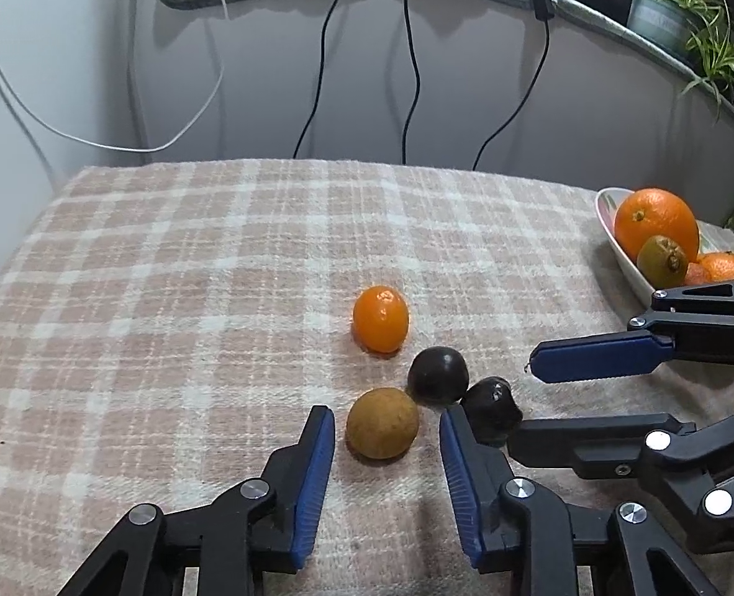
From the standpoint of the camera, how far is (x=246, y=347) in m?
0.16

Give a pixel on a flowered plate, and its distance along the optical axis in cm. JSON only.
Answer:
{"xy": [619, 254], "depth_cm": 19.8}

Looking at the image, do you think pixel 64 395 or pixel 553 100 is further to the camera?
pixel 553 100

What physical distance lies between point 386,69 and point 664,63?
43.0 centimetres

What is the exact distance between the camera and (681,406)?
6.32 inches

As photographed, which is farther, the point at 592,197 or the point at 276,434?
the point at 592,197

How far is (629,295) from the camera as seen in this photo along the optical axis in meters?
0.22

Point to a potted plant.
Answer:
[681,12]

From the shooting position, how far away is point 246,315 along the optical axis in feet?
0.55

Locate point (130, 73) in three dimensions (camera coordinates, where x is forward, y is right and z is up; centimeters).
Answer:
(32.2, -27.6, 26.2)

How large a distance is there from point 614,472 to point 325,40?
0.44 metres

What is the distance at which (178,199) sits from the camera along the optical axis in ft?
0.73

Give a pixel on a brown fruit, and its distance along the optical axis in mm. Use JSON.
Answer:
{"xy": [383, 423], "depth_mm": 123}

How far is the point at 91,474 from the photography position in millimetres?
104

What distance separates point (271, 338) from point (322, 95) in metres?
0.35

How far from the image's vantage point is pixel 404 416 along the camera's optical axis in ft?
0.41

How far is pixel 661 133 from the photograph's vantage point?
45.8 centimetres

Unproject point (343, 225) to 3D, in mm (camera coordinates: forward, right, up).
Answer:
(221, -14, 43)

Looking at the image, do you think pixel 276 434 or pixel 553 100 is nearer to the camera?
pixel 276 434

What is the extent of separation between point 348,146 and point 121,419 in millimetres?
419
